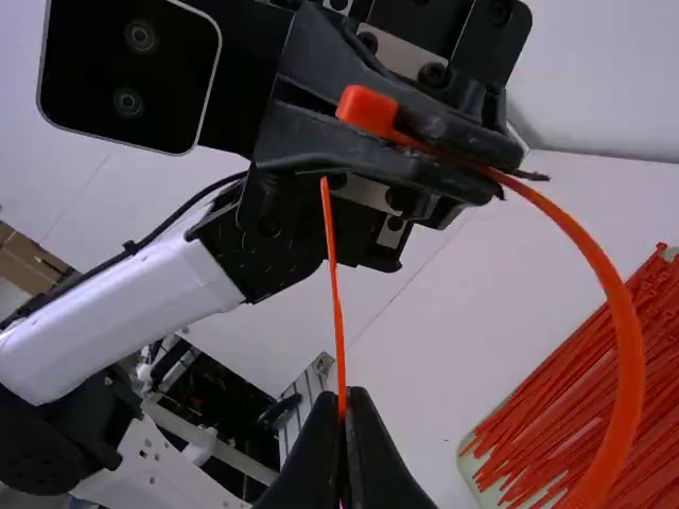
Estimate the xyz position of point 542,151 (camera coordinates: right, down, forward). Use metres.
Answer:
(0.407, -0.219, 0.834)

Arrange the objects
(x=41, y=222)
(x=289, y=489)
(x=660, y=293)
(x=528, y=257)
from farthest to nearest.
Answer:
(x=41, y=222), (x=528, y=257), (x=660, y=293), (x=289, y=489)

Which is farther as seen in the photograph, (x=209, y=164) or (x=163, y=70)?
(x=209, y=164)

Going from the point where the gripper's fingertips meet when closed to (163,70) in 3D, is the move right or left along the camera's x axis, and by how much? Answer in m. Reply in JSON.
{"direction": "left", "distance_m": 0.051}

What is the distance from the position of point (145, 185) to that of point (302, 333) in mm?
426

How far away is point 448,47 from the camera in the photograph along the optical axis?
132 millimetres

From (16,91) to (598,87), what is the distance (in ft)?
2.954

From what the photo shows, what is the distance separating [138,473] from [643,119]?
738mm

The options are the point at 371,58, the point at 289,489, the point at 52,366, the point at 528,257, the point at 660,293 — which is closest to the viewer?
the point at 289,489

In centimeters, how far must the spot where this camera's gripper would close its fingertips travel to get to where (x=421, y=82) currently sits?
9.2

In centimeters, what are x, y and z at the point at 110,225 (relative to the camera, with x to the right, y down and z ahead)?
(-42.0, -6.2, 75.4)

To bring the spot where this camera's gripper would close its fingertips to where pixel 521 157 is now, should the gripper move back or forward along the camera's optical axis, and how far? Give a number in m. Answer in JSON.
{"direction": "back", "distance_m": 0.030}

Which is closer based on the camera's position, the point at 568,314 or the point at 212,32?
the point at 212,32

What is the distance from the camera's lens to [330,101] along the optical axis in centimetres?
9.2

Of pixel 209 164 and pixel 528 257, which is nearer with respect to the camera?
pixel 528 257

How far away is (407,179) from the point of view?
0.218 feet

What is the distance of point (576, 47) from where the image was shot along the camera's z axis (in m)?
0.565

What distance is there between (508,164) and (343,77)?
4.2cm

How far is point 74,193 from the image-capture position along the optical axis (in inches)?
28.59

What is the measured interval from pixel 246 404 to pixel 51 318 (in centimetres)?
180.9

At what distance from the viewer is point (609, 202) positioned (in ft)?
2.022

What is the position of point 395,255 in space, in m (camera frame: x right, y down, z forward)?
(0.021, -0.002, 0.164)

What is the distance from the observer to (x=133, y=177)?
73.4 cm

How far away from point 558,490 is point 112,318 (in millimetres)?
443

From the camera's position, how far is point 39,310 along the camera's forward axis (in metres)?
0.283

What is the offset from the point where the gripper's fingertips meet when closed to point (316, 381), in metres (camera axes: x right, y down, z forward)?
(-0.051, 0.218, 0.769)

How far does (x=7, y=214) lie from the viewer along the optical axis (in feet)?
2.363
